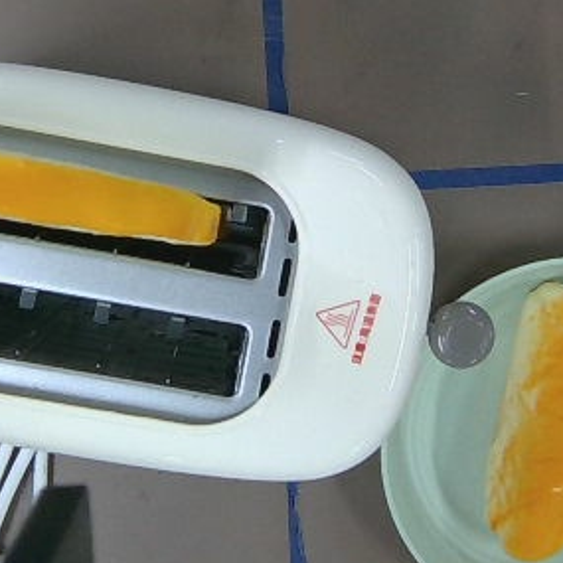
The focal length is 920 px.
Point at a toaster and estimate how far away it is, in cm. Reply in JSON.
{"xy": [344, 212], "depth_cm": 31.3}
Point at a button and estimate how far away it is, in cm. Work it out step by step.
Position in the image: (459, 338)
Opposite edges: (462, 301), (462, 368)
Apparent size = 368 - 301 = 67 px
Actual size ≈ 2.4 cm
Distance from the camera = focal length * actual size / apparent size = 920 * 2.4 / 67 = 33.0 cm
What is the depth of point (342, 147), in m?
0.316
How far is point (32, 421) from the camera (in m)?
0.312
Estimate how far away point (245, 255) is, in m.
0.326
